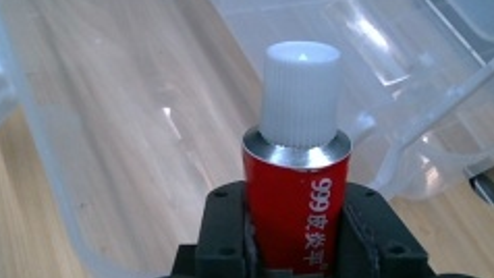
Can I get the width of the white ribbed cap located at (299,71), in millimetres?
approximately 14 mm
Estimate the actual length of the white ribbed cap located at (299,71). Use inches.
approximately 0.8 in
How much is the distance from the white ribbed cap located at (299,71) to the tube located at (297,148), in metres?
approximately 0.014 m
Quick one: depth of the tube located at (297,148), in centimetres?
approximately 8.6 cm
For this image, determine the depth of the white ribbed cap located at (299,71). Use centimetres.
approximately 8.0 cm
